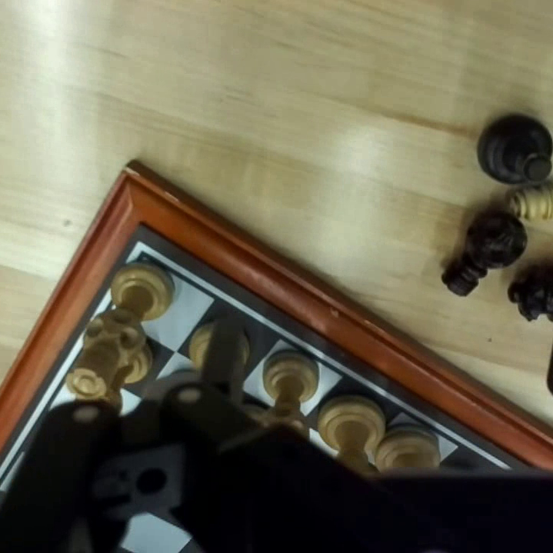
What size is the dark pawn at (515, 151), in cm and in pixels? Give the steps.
Real size ≈ 3.2 cm
Edges: (515, 113), (515, 184)
Size in the image = 184 - 113 = 71 px
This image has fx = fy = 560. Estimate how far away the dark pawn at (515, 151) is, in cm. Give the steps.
Depth = focal length * real size / size in the image = 560 * 3.2 / 71 = 25.2 cm
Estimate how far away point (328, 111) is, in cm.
26.0
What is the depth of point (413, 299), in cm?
30.0
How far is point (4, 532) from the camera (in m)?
0.08
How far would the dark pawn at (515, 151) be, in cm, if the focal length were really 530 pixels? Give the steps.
Depth = focal length * real size / size in the image = 530 * 3.2 / 71 = 23.9 cm
